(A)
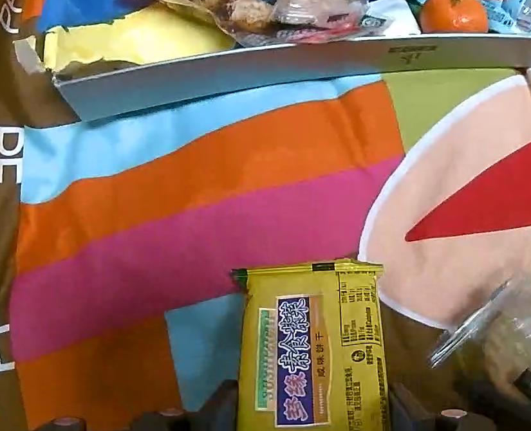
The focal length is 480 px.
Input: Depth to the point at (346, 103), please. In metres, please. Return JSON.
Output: {"result_m": 0.228}
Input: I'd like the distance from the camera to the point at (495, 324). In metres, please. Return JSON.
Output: {"result_m": 0.178}
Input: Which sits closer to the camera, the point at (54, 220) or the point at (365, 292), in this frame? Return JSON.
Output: {"result": "point at (365, 292)"}
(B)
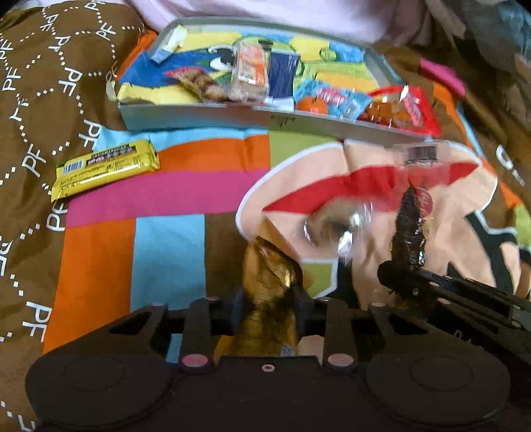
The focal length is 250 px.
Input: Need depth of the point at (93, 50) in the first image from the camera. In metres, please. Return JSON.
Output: {"result_m": 0.222}
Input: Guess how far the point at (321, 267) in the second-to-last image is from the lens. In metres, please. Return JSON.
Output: {"result_m": 0.164}
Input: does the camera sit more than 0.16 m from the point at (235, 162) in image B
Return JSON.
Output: {"result": true}
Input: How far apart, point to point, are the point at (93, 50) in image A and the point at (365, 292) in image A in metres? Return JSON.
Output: {"result_m": 0.175}
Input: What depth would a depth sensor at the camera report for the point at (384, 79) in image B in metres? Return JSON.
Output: {"result_m": 0.310}
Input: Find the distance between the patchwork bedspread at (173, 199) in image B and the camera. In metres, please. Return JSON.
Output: {"result_m": 0.202}
